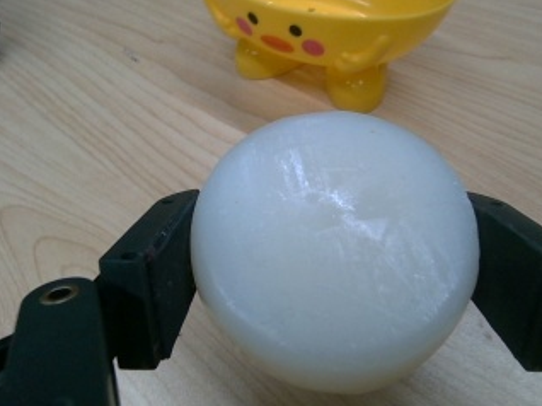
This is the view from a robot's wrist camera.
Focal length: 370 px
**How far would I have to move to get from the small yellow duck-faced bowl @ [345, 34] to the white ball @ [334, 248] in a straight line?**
10.8 cm

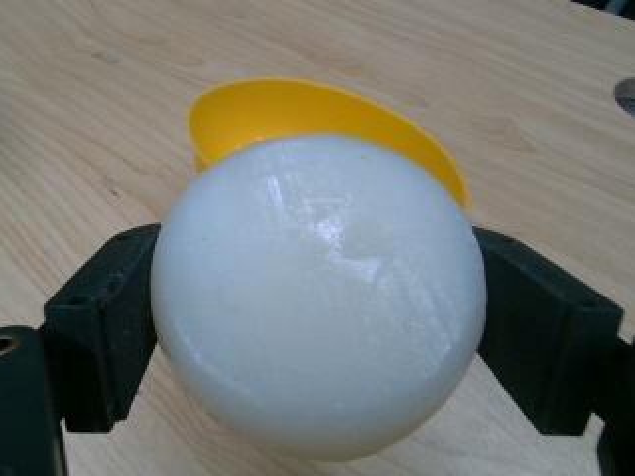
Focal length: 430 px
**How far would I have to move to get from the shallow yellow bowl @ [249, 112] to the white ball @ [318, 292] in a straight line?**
15.7 cm

